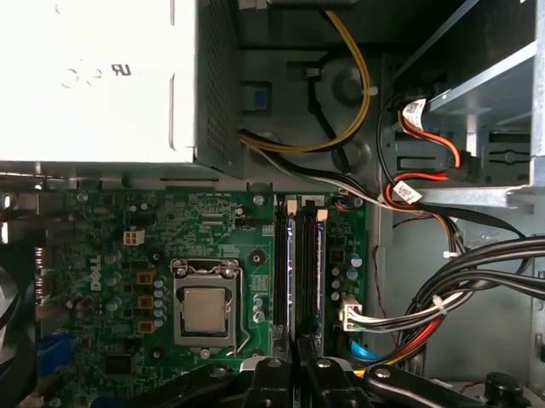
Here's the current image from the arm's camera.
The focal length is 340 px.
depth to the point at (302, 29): 22.1 centimeters
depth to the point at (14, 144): 10.7 centimeters
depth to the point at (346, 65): 25.3 centimeters
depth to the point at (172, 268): 24.6 centimeters
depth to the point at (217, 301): 24.6 centimeters
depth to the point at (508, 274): 17.2 centimeters
